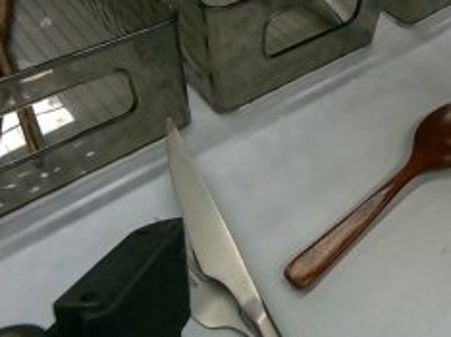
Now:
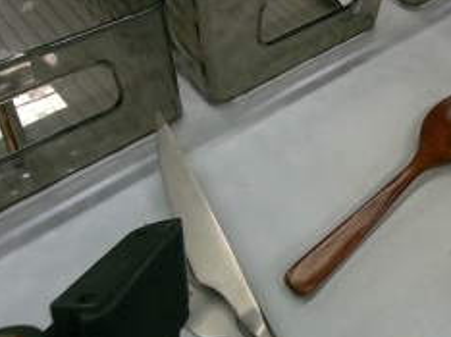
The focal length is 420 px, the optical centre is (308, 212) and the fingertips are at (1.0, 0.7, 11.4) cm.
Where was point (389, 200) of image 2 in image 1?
[383, 201]
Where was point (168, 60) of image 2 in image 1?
[179, 70]
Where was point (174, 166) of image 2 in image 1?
[183, 168]
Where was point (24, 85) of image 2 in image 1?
[46, 91]
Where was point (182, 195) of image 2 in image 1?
[190, 195]
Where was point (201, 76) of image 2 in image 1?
[208, 86]
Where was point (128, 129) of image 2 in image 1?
[139, 134]
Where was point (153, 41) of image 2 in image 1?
[165, 53]
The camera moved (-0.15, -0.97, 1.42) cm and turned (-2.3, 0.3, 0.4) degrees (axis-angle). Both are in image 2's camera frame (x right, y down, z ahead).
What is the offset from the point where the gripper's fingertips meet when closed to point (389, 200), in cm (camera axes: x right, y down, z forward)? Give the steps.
In image 1: (383, 201)
Lens distortion: small
With the camera's turn undone = (383, 201) rotated by (2.3, -0.3, -0.4) degrees = (381, 184)
Parallax in y = 184 − 200 = -16 px
Pixels from centre = 184 − 212 = -28 px
Depth = (focal length × move down − pixels from centre × move ahead) / parallax = (420 × (-0.97) − (-28) × 1.42) / (-16) = (-407.4 − (-39.76)) / (-16) = -367.64 / (-16) = 23.0 cm
Right of the camera = (x − centre x) × depth / focal length = (389 − 308) × 23.0 / 420 = 4.4 cm
Down from the camera = (y − centre y) × depth / focal length = (200 − 212) × 23.0 / 420 = -0.7 cm
From the fingertips = (right, down, depth) − fingertips = (4.4, -0.7, 23.0) − (1.0, 0.7, 11.4) = (3.4, -1.4, 11.6) cm
Between the fingers? no
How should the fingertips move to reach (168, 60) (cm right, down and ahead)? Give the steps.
In image 1: (179, 70)
Lens distortion: small
With the camera's turn undone = (179, 70) rotated by (2.3, -0.3, -0.4) degrees = (174, 52)
Parallax in y = 52 − 60 = -8 px, too small to triangulate
Depth by eye ≈ 21.4 cm
Right of the camera = (x − centre x) × depth / focal length = (168 − 308) × 21.4 / 420 = -7.1 cm
Down from the camera = (y − centre y) × depth / focal length = (60 − 212) × 21.4 / 420 = -7.7 cm
From the fingertips = (right, down, depth) − fingertips = (-7.1, -7.7, 21.4) − (1.0, 0.7, 11.4) = (-8.1, -8.4, 10.0) cm
Between the fingers? no
